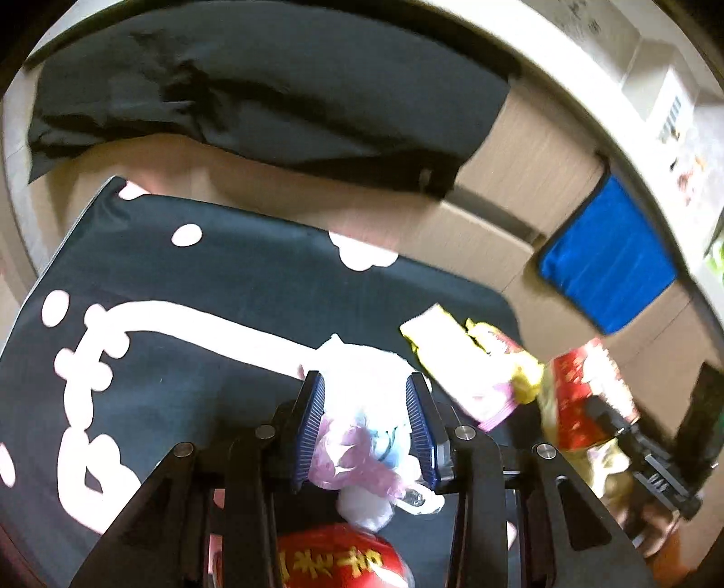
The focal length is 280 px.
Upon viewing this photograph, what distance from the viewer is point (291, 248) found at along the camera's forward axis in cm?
29.3

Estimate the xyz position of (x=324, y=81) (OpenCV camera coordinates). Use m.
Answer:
(-0.029, -0.162, 0.167)

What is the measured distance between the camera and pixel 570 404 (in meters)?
0.161

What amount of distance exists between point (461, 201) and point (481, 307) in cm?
13.0

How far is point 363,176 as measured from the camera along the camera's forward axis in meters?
0.236

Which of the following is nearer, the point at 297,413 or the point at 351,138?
the point at 297,413

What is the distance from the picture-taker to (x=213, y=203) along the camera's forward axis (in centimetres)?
28.5

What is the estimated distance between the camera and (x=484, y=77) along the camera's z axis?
0.562 ft

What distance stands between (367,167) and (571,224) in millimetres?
254

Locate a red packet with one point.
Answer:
(336, 562)

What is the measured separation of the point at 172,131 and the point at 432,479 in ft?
1.084

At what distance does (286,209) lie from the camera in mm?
294

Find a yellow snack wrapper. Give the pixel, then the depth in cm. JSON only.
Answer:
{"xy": [454, 358], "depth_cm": 24.3}

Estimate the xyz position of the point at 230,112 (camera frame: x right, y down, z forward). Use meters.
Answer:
(-0.111, -0.155, 0.181)

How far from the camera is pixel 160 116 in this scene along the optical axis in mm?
174

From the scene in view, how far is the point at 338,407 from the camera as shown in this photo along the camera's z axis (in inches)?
6.19

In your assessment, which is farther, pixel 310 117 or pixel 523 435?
pixel 523 435

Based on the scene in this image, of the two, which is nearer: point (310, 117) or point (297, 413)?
point (297, 413)

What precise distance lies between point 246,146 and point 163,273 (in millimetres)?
145
